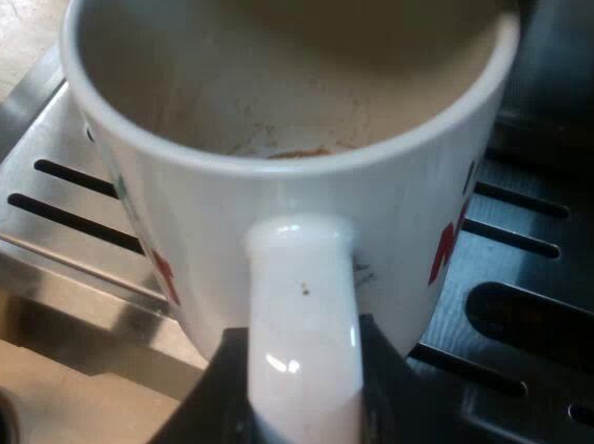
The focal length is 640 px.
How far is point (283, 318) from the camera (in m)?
0.091
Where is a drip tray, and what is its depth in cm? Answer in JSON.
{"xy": [519, 341], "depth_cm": 19.1}
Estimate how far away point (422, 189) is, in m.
0.108
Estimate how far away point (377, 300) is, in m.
0.131
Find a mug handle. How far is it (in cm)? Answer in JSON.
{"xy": [305, 365], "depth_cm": 8.6}
